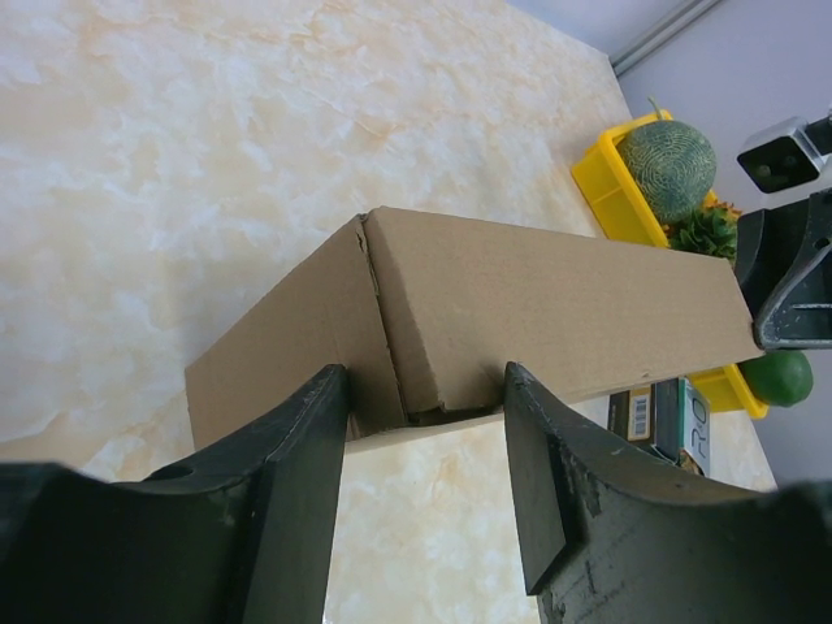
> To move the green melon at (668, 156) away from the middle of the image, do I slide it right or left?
Right.
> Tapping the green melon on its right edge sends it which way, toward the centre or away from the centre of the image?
Toward the centre.
